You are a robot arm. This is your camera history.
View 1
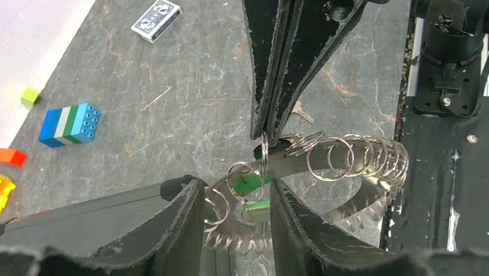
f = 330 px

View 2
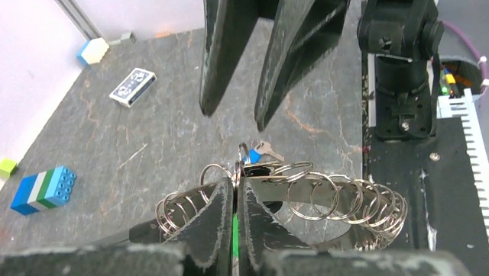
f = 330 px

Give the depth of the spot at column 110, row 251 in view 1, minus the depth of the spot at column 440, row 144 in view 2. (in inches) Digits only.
-13.1

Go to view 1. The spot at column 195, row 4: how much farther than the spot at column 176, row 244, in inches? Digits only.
23.3

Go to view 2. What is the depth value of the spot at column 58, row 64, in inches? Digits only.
33.0

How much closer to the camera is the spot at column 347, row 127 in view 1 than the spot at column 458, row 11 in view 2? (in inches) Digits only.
3.7

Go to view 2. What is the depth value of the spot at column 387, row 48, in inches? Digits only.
15.3

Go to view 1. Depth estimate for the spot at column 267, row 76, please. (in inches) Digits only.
5.1

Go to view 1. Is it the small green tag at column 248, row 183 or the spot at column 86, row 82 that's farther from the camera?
spot at column 86, row 82

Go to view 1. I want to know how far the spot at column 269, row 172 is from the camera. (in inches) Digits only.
6.4

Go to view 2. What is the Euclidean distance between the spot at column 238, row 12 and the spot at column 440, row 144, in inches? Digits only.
13.7

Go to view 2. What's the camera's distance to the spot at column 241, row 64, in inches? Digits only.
25.6

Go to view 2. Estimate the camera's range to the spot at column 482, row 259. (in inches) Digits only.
12.5

